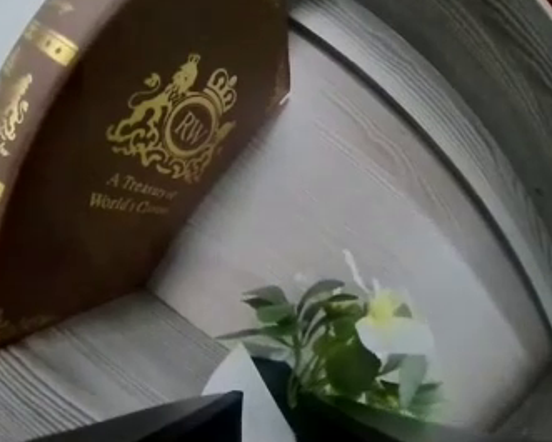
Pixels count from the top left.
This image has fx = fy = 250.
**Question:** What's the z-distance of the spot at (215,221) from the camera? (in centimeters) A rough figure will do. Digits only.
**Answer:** 22

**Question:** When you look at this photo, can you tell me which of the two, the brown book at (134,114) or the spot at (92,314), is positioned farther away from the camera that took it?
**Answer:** spot at (92,314)

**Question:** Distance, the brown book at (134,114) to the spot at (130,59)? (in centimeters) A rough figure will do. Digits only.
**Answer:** 2

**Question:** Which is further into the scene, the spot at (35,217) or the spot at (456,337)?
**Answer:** spot at (456,337)

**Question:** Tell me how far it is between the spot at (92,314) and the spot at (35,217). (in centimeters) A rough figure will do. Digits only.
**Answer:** 11

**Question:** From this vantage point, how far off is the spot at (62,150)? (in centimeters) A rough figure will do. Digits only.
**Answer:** 7

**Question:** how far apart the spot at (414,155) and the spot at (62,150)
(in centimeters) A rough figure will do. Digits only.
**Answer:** 25

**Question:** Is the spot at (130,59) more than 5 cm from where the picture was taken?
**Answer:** Yep.

